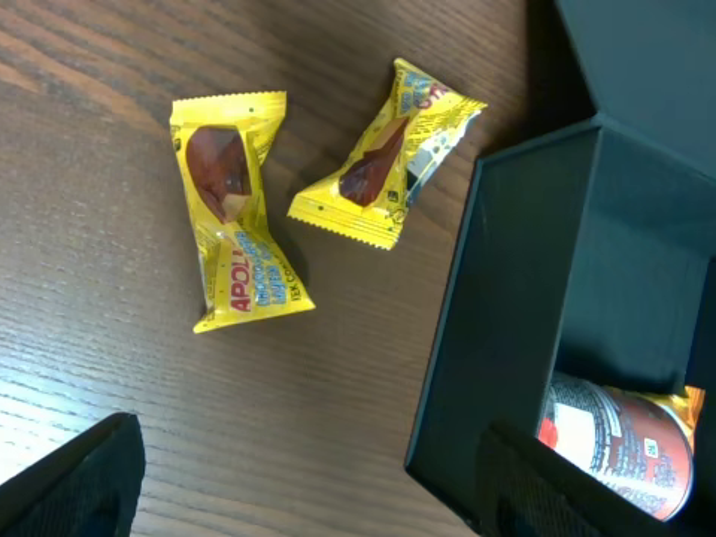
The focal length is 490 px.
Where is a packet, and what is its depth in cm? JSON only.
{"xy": [224, 126], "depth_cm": 21.4}
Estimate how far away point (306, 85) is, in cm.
25.1
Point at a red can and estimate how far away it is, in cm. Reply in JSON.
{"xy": [606, 427], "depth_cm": 22.1}
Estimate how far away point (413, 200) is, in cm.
26.8
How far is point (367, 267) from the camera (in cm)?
26.0
